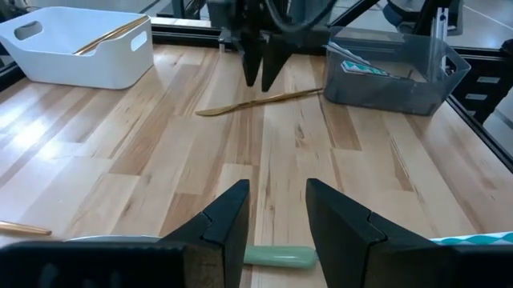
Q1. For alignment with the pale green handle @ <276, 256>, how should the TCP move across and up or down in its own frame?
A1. Shift 0.6 centimeters to the right and 10.8 centimeters down.

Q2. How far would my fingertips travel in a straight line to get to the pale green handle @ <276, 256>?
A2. I'd put it at 13.4 centimeters.

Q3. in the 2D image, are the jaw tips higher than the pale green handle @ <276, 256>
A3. Yes.

